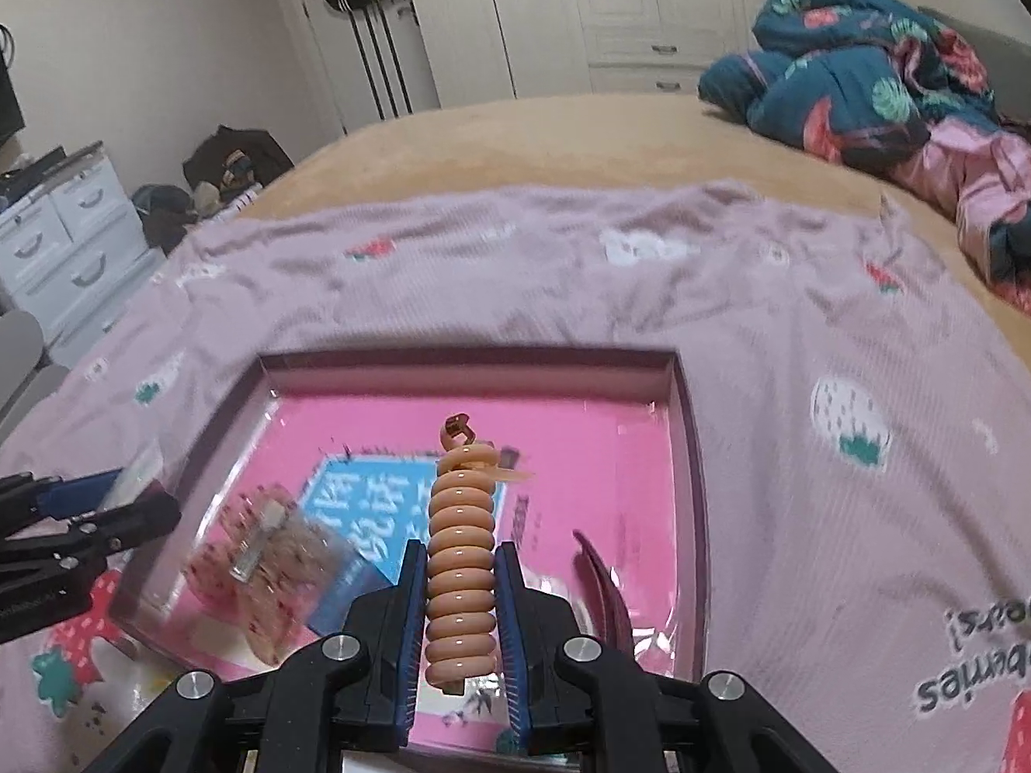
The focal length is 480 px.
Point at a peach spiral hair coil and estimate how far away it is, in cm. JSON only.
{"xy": [462, 493], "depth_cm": 12.3}
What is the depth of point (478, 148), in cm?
79.8
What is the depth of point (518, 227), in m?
0.452
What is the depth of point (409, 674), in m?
0.075
